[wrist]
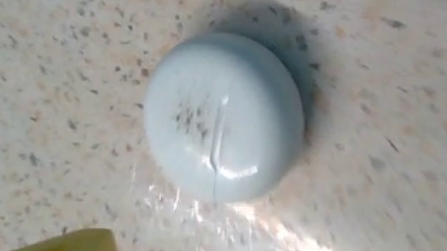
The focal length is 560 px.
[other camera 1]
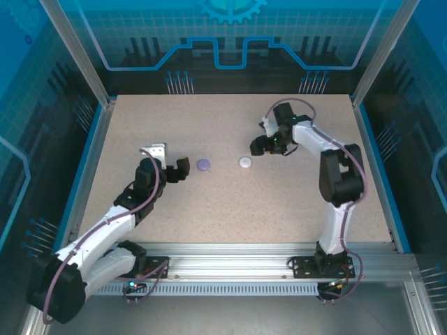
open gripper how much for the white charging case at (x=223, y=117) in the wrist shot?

4.7 cm

